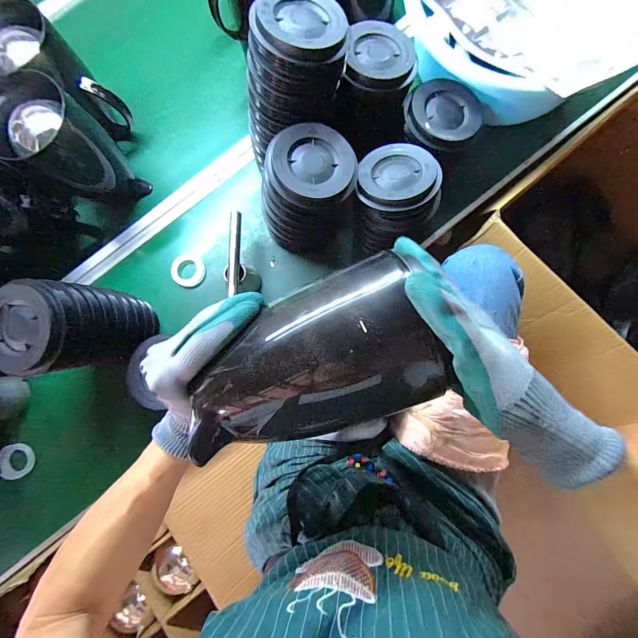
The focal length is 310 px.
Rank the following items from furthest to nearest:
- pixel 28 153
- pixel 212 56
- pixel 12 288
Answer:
pixel 212 56 > pixel 28 153 > pixel 12 288

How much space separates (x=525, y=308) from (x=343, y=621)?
521 millimetres

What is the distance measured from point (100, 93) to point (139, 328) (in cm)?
39.9

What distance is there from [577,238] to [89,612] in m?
1.062

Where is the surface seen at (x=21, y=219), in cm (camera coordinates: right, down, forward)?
(-49.4, -16.6, 51.5)

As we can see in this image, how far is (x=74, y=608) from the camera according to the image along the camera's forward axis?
26.0 centimetres

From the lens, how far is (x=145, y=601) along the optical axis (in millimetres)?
576

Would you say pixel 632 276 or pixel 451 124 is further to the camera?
pixel 632 276

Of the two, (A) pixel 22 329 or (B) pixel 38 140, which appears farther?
(B) pixel 38 140

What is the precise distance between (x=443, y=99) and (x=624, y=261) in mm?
619

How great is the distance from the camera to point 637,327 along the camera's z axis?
2.454 ft

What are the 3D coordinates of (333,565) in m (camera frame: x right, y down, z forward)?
(0.013, 0.218, 0.274)

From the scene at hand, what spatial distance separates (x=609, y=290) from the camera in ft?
2.497

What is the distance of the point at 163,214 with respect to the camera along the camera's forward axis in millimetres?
595

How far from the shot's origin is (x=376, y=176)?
1.463 ft

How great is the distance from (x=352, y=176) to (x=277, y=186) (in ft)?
0.333

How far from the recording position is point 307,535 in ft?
1.216

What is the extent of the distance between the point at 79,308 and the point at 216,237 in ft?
0.811

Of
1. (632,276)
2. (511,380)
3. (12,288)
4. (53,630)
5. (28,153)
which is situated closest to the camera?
(511,380)

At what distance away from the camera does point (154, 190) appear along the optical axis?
613mm

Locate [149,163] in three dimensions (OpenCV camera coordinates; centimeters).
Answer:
(-32.7, -30.1, 59.9)

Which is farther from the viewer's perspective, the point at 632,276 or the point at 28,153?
the point at 632,276

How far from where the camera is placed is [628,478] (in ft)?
0.621
